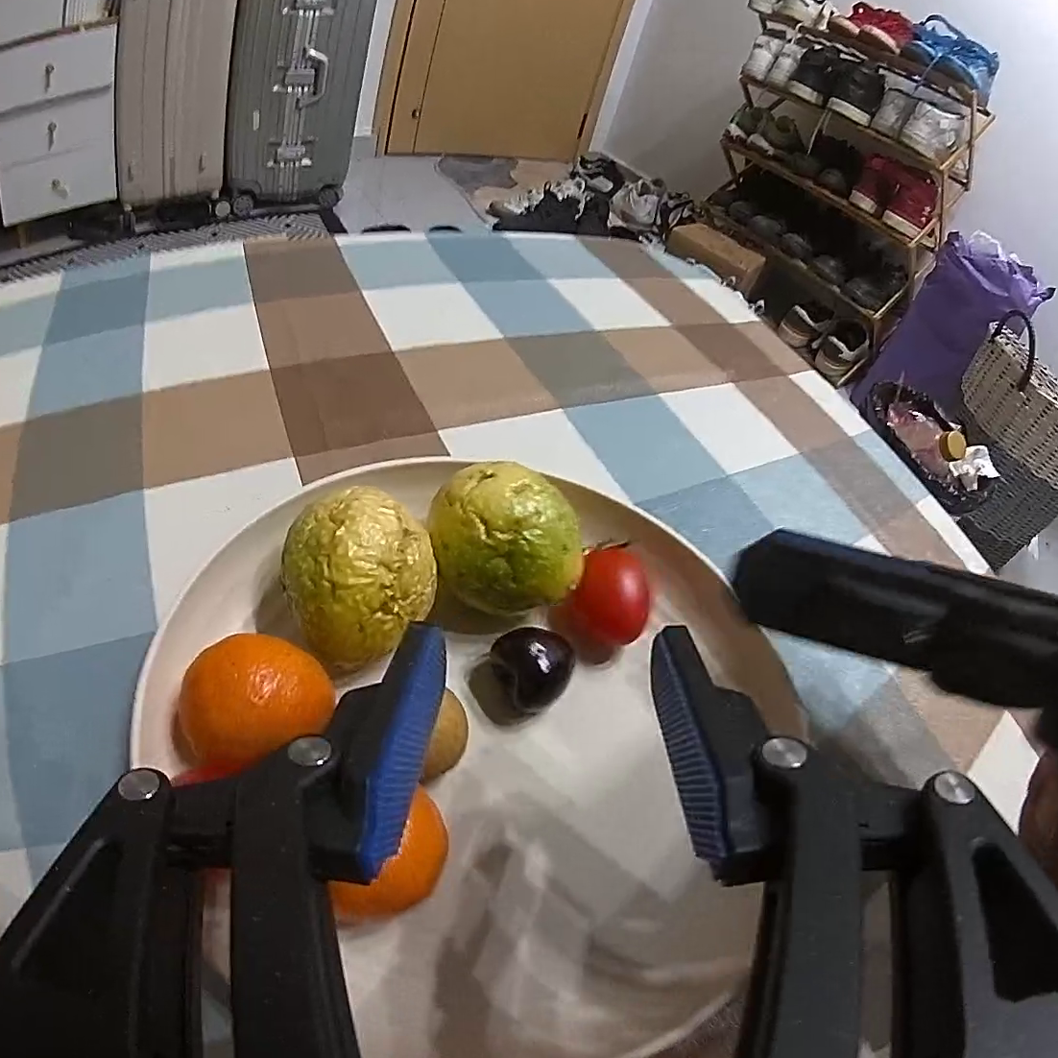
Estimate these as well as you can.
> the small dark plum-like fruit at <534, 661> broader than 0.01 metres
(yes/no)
Yes.
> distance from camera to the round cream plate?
0.135 metres.
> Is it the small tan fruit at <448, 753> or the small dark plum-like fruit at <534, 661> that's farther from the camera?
The small dark plum-like fruit.
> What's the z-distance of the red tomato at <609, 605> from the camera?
0.205 metres.
